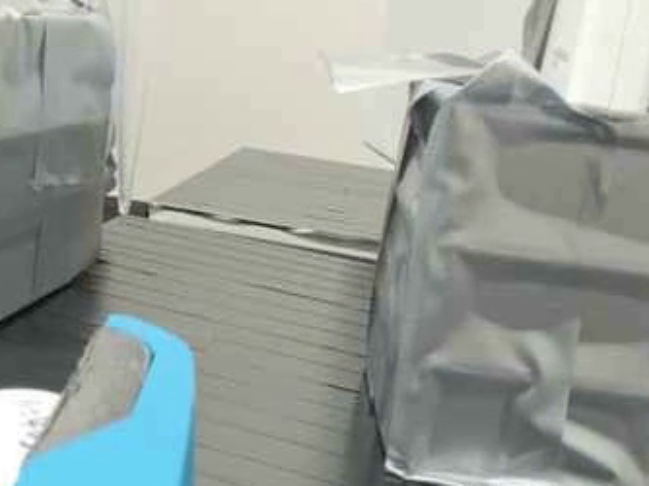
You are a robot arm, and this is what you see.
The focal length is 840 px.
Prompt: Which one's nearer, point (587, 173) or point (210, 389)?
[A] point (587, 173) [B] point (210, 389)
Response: A

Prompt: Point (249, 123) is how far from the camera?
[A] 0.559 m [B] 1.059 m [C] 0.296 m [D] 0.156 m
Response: B

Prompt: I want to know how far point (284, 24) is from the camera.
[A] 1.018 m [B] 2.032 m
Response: A

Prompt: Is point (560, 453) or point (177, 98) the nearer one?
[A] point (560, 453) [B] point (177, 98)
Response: A

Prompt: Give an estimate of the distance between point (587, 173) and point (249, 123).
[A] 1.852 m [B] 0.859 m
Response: B

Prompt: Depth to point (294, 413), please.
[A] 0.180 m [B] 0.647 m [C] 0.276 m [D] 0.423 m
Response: C

